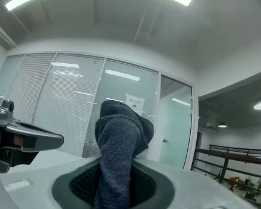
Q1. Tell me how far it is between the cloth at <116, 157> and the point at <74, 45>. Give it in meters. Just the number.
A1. 2.48

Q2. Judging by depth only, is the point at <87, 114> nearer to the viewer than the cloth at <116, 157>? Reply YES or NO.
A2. NO.

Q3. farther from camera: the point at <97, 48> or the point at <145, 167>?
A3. point at <97, 48>

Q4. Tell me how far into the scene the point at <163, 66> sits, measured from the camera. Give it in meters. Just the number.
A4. 2.05

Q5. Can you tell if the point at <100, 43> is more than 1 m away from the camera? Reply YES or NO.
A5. YES.

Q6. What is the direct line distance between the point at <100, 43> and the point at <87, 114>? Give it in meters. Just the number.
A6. 1.64

